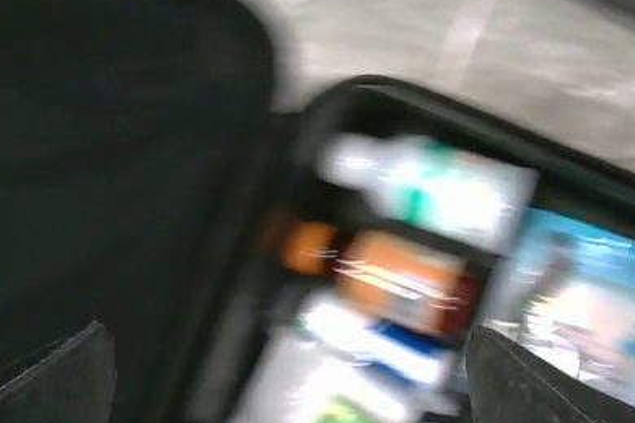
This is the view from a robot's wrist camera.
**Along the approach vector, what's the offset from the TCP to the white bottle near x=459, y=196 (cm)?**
The white bottle near x=459, y=196 is 15 centimetres ahead.

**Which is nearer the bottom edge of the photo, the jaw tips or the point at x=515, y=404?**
The point at x=515, y=404 is nearer the bottom of the photo than the jaw tips.

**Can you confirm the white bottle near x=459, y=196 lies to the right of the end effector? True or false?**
True

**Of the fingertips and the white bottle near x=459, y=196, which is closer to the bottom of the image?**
The fingertips are closer to the bottom edge than the white bottle near x=459, y=196.

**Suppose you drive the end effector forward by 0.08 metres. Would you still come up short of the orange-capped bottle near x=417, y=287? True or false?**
True

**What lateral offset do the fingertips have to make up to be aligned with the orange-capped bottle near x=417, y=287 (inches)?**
From here, 2 inches right.

